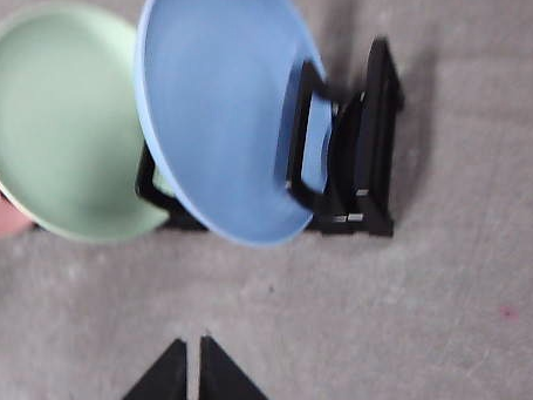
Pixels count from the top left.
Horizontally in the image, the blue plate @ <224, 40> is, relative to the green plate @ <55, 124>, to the right.
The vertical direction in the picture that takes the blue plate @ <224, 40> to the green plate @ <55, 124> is down.
